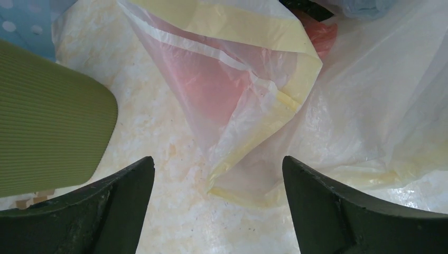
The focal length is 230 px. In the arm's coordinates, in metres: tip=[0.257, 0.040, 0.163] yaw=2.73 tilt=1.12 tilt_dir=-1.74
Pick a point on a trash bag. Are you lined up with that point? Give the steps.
Trash bag: at (211, 84)
Spot straight below the gripper: (274, 166)
Offset right in the picture ≈ -0.036 m
Offset up in the picture ≈ 0.077 m
Picture right, in the arm's axes = (cos(yaw), sin(yaw)) = (cos(2.73), sin(2.73)) = (-0.916, 0.400)
Picture up, in the arm's axes = (-sin(yaw), cos(yaw)) = (-0.400, -0.916)
Move = offset right * picture right + offset up * picture up = -0.036 * (-0.916, 0.400) + 0.077 * (-0.400, -0.916) = (0.002, -0.085) m
New position = tip + move = (0.257, 0.040) + (0.002, -0.085) = (0.259, -0.045) m
Length of the move = sqrt(0.002^2 + (-0.085)^2) = 0.085 m
Lined up (within 0.02 m)? 0.085 >= 0.02, so no
